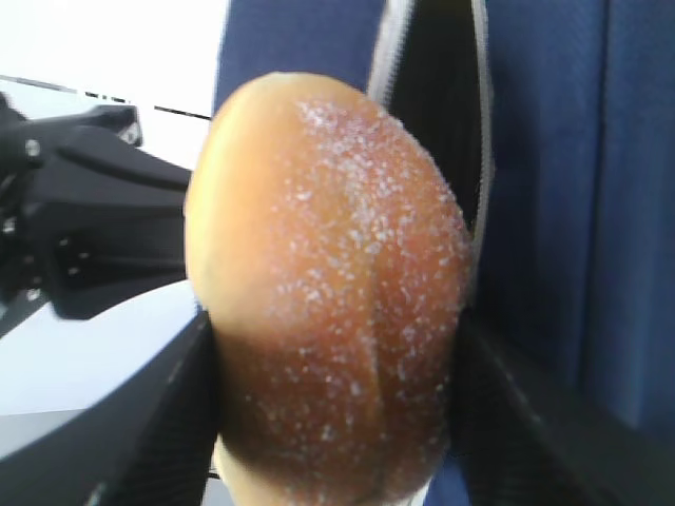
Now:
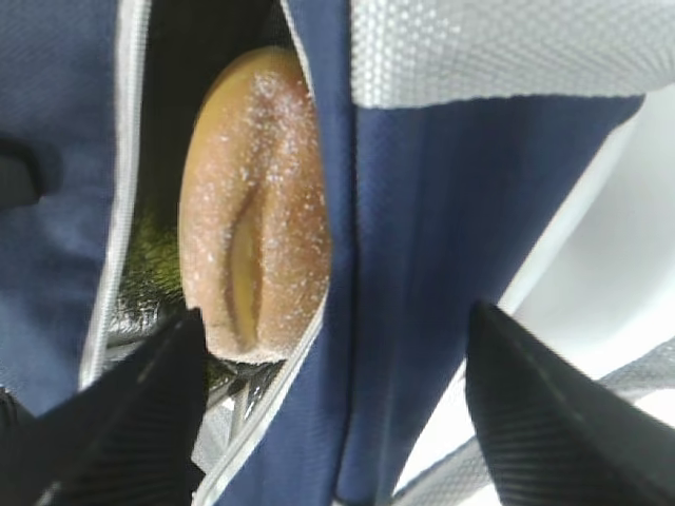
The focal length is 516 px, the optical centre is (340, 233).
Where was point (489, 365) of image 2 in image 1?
on the gripper
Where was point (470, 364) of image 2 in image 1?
on the gripper
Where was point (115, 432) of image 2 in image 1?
on the gripper
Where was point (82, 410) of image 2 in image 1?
on the gripper
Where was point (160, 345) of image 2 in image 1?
on the gripper
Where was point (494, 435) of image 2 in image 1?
on the gripper
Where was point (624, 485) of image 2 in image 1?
on the gripper
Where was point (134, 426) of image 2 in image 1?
on the gripper
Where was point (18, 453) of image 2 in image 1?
on the gripper
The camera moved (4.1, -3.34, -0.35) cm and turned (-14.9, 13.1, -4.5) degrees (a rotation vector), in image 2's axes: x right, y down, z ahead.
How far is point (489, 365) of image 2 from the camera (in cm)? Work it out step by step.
In image 1: it moves with the camera, so can't triangulate
Depth by eye ≈ 10.2 cm
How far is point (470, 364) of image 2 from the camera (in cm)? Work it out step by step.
In image 1: it moves with the camera, so can't triangulate
Depth by eye ≈ 11.2 cm
